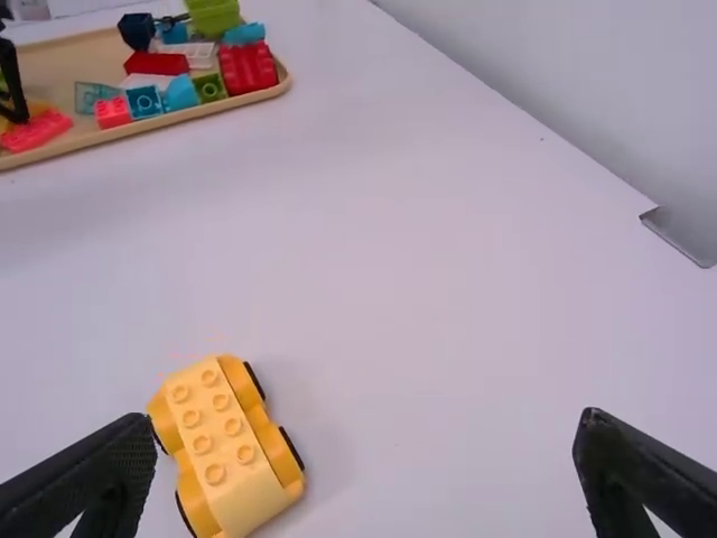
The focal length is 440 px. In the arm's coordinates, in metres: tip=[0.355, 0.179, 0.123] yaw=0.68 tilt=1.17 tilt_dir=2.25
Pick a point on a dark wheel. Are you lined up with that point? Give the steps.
Dark wheel: at (295, 458)
Where the gripper would land if lowered vertically: below the picture
Gap right in the picture ≈ -0.036 m
Gap up in the picture ≈ 0.040 m
Picture right, in the arm's axes = (cos(yaw), sin(yaw)) = (cos(0.68), sin(0.68)) = (0.778, 0.629)
Picture up, in the arm's axes = (-sin(yaw), cos(yaw)) = (-0.629, 0.778)
Move = gap right · picture right + gap up · picture up = -0.036 · (0.778, 0.629) + 0.040 · (-0.629, 0.778) = (-0.053, 0.008) m
Goal = tip + move = (0.355, 0.179) + (-0.053, 0.008) = (0.302, 0.187) m
Distance to move = √((-0.053)² + 0.008²) = 0.054 m
Lined up (within 0.02 m)? 0.054 ≥ 0.02, so no
